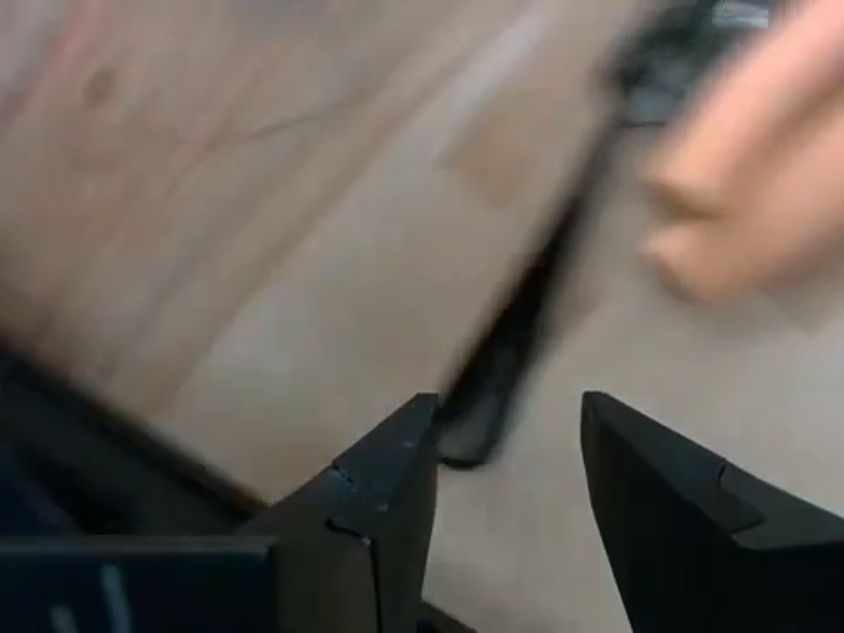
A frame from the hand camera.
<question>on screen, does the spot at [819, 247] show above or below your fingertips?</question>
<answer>The spot at [819, 247] appears above the fingertips in the photo.</answer>
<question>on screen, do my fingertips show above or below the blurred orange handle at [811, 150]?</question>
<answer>The fingertips appear below the blurred orange handle at [811, 150] in the image.</answer>
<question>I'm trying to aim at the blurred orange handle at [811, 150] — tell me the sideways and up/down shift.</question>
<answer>The move is 5.6 centimeters right and 4.9 centimeters up.</answer>
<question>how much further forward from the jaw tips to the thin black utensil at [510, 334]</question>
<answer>The thin black utensil at [510, 334]: 1.9 centimeters.</answer>
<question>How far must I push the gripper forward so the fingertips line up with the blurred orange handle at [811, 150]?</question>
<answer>Estimated 1.5 centimeters.</answer>
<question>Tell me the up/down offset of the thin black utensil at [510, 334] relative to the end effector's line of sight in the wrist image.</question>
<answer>The thin black utensil at [510, 334] is 1.0 centimeters up.</answer>
